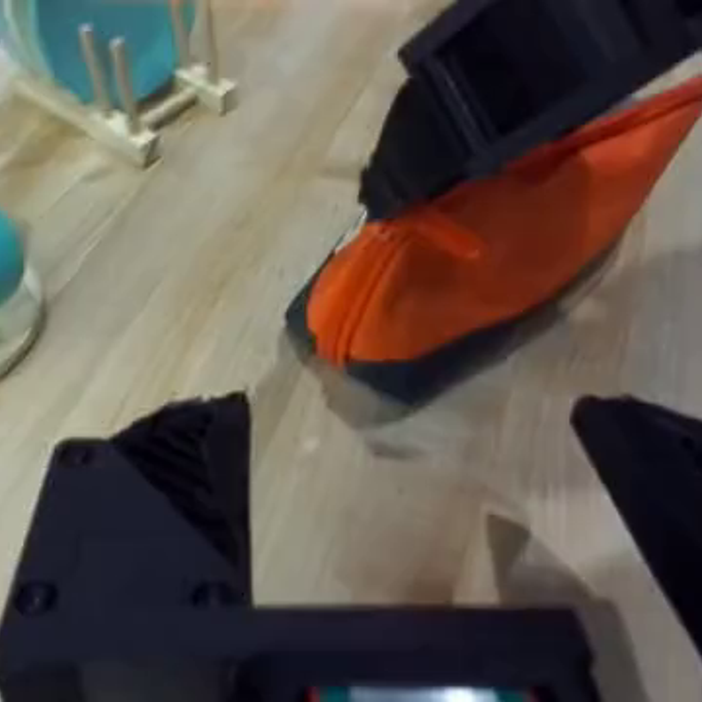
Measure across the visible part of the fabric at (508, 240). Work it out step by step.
Physical size ≈ 17.3 cm
Endpoints: (308, 331), (662, 172)
Size in pixels = √((662 - 308)² + (331 - 172)²) = 388 px
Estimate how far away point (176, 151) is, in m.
0.44
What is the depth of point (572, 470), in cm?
30.1
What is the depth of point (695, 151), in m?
0.42
